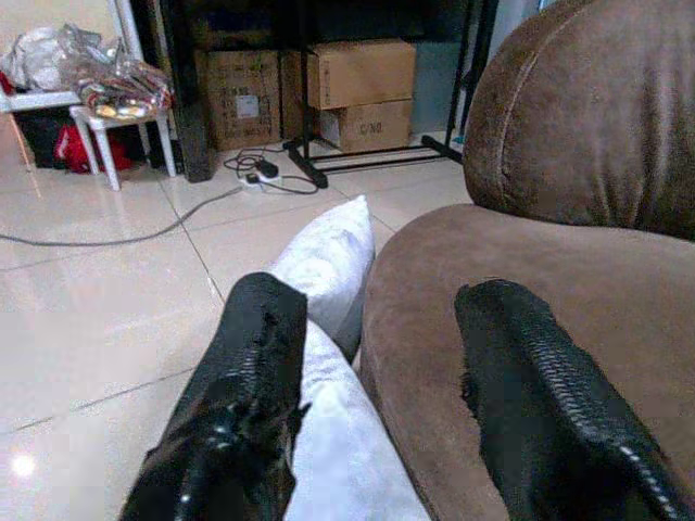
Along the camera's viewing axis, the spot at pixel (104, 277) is 1111 millimeters out.
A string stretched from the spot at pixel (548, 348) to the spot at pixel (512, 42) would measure 595 millimeters.
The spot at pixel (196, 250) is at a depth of 1231 millimeters.
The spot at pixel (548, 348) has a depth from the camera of 69 millimeters.
